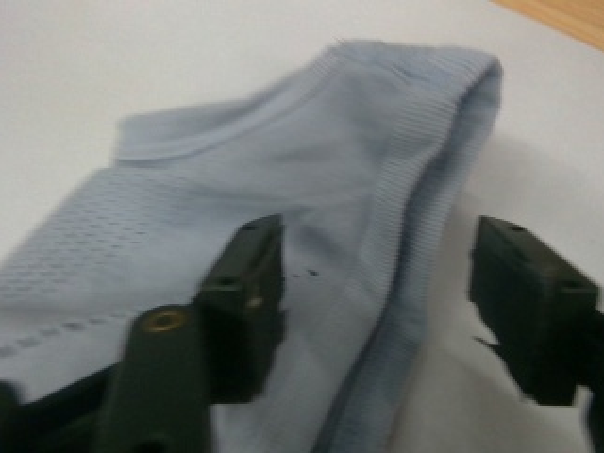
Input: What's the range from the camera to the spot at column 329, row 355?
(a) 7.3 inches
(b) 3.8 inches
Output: (b) 3.8 inches
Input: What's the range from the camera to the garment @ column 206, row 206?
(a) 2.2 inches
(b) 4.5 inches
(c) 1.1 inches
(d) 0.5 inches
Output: (b) 4.5 inches
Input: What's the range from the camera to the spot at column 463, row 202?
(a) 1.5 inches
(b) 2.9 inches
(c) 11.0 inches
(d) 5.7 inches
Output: (d) 5.7 inches
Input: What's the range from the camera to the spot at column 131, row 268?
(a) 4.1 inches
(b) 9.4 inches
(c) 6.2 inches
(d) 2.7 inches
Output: (a) 4.1 inches
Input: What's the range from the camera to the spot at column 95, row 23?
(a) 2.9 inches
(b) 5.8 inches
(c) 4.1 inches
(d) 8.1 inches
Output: (d) 8.1 inches
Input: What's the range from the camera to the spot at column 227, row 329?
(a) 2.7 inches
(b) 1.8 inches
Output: (a) 2.7 inches
